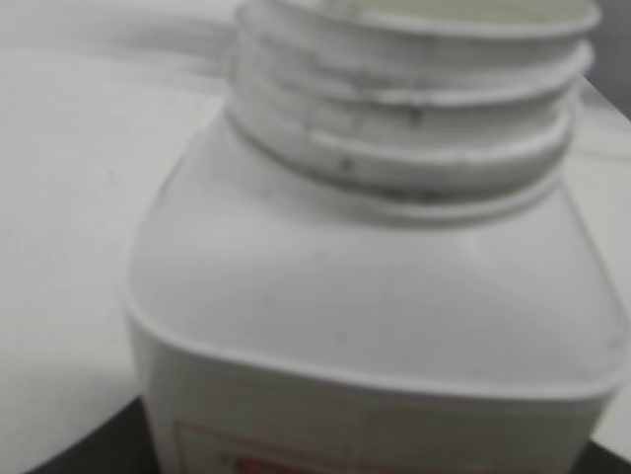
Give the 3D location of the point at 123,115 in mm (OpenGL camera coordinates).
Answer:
(-95, 53, -243)

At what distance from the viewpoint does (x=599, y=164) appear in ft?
0.833

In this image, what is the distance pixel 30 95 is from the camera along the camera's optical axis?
24.7 centimetres

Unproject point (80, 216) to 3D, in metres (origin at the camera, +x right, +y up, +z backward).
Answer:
(-0.088, 0.002, -0.182)

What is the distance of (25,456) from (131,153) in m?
0.136

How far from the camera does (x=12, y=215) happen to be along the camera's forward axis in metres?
0.178

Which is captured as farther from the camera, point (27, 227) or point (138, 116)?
point (138, 116)

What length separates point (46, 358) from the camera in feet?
0.444

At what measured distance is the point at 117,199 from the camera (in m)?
0.193

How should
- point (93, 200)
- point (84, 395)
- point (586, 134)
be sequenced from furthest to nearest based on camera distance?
point (586, 134) > point (93, 200) > point (84, 395)

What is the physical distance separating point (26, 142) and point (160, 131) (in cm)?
5.6

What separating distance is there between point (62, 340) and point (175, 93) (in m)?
0.162

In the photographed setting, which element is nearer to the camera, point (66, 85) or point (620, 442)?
point (620, 442)

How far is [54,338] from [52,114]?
0.451 feet

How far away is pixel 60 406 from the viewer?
12.5cm

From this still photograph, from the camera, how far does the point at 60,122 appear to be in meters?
0.230

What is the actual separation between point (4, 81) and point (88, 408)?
20.4 cm

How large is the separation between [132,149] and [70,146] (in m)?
0.026

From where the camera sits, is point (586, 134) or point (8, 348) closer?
point (8, 348)

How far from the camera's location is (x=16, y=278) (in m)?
0.155

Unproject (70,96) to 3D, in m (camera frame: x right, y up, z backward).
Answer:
(-0.125, 0.064, -0.251)

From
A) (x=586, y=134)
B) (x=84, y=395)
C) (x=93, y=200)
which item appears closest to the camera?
(x=84, y=395)

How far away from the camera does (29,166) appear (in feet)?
0.664
